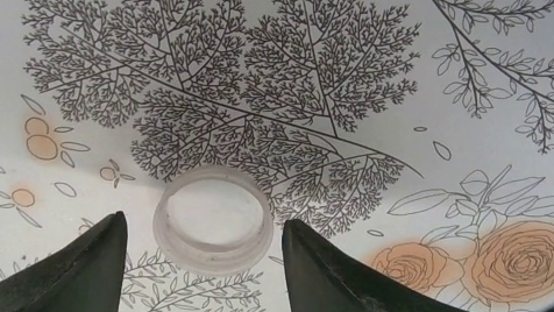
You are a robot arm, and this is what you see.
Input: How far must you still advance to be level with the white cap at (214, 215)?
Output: 0.5 inches
